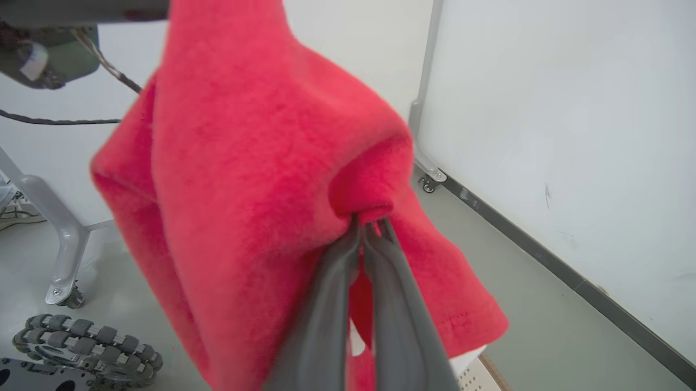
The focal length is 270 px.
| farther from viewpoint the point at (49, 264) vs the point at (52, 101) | The point at (49, 264). |
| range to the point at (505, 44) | 58.8 centimetres. |
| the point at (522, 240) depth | 70.0 centimetres. |
